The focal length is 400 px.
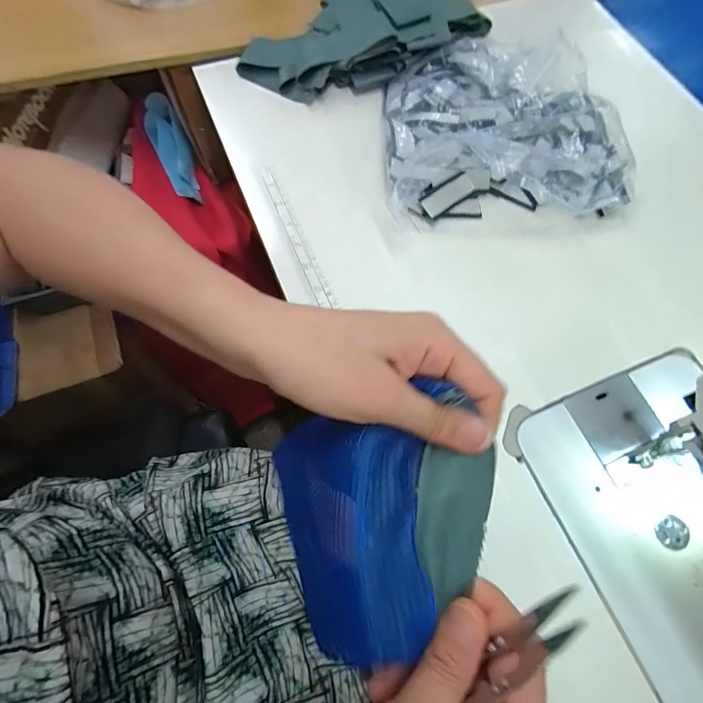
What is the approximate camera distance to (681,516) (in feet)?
0.894

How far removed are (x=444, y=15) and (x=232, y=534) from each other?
60.2cm

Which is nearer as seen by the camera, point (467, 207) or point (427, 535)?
point (427, 535)

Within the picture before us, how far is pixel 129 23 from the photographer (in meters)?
0.538

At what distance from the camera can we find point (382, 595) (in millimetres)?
179

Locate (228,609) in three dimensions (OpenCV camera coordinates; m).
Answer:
(-0.115, 0.245, 0.370)

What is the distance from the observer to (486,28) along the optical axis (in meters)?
0.483

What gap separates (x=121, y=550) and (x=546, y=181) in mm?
530

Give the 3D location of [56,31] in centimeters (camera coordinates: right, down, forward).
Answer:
(-39.2, -42.5, 58.4)

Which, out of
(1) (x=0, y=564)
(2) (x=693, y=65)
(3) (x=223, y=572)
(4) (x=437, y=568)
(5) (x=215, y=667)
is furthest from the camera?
(2) (x=693, y=65)

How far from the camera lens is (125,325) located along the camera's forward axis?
574mm

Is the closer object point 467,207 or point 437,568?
point 437,568

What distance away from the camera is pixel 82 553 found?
1.103 ft

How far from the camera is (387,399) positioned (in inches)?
6.81

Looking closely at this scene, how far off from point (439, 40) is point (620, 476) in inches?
18.49

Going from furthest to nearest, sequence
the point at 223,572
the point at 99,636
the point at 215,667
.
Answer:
the point at 223,572 → the point at 215,667 → the point at 99,636

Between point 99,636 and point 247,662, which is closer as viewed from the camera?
point 99,636

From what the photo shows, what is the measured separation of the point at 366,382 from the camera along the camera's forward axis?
0.563 ft

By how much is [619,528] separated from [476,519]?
0.563ft

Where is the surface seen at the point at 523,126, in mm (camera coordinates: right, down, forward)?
(169, -216, 392)

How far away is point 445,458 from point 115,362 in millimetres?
510

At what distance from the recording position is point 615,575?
0.259m

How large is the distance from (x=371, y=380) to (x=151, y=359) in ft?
1.738
